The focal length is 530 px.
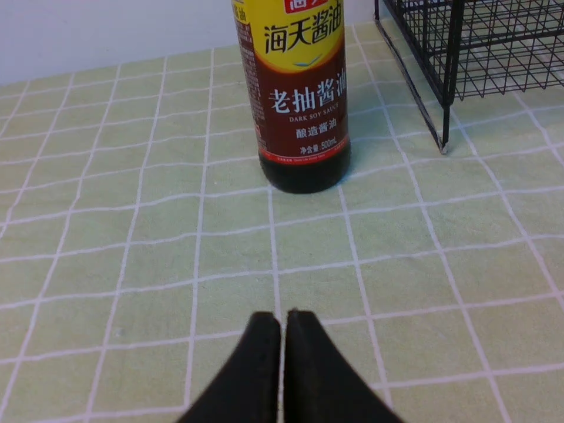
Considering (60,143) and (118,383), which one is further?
(60,143)

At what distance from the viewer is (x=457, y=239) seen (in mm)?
314

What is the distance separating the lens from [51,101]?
504 millimetres

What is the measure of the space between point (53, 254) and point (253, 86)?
0.559 ft

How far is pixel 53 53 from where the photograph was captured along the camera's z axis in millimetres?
532

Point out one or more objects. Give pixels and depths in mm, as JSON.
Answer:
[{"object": "rack", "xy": [445, 89], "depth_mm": 349}, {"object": "soy bottle", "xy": [304, 106], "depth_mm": 312}]

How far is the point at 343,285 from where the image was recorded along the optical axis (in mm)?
298

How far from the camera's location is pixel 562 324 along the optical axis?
0.264 metres

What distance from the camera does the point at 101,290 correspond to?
1.038ft

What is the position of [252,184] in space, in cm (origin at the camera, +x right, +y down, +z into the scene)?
(-2.1, -1.9, 37.4)

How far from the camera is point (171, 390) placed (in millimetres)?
261

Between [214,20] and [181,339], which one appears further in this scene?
[214,20]

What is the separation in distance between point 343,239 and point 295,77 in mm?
100

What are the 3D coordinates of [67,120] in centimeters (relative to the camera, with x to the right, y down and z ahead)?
(-19.2, -8.2, 47.5)

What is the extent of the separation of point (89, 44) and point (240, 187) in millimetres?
271

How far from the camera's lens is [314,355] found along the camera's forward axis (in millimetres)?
93

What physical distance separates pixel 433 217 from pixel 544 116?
13.7cm

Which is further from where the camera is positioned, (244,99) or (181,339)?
(244,99)
